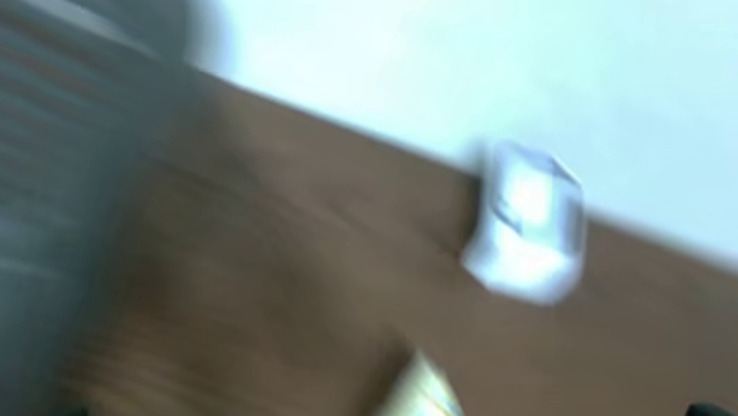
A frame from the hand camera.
Quick one: depth of the point at (240, 265)? Answer in a sentence.
=> That's 51.4 centimeters.
How much distance lies between the point at (512, 330) and the point at (240, 265), point to point? Tell me briefly.
=> Roughly 26.7 centimeters.
So how far away from us is the point at (512, 330) in this picture? Tell me briefly.
=> 57.6 centimeters from the camera.
Out of the point at (135, 358) and the point at (588, 150), which one is the farther away? Tell me briefly.
=> The point at (588, 150), I'd say.
Straight-line distance, the point at (567, 192) to the point at (21, 105)? Answer in a sentence.
=> I'd say 50.8 centimeters.
How far away does the point at (311, 286) sit from the point where this was shot? Tell me briefly.
=> Maybe 52.6 centimeters.
